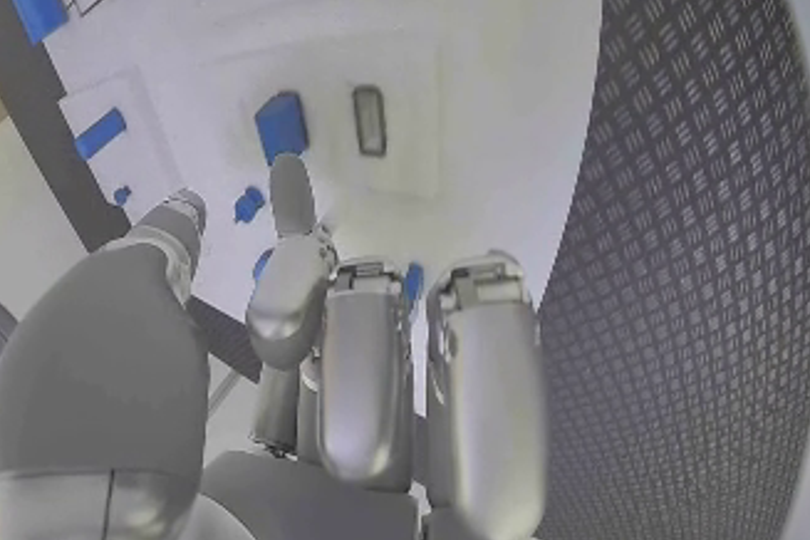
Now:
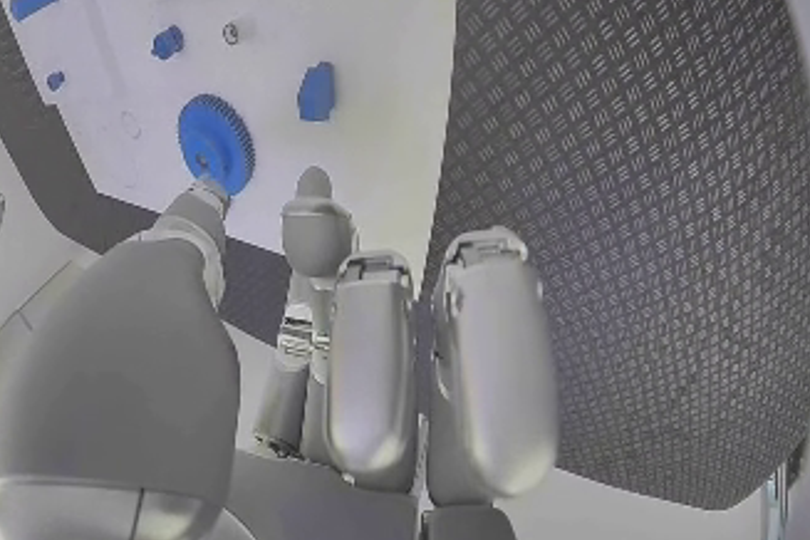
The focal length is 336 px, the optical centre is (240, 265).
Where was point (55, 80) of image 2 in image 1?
[121, 194]
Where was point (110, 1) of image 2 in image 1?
[183, 148]
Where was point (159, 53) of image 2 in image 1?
[242, 217]
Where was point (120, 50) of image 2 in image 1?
[194, 192]
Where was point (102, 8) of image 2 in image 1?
[174, 151]
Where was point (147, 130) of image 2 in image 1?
[221, 260]
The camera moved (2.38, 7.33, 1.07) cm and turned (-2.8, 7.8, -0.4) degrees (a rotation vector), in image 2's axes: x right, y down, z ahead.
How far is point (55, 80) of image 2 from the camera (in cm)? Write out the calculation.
Same point in image 1: (121, 194)
Lens distortion: too large to triangulate
Depth ≈ 26.3 cm
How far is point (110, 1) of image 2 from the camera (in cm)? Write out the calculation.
Same point in image 1: (183, 148)
Lens distortion: too large to triangulate
Depth ≈ 19.4 cm
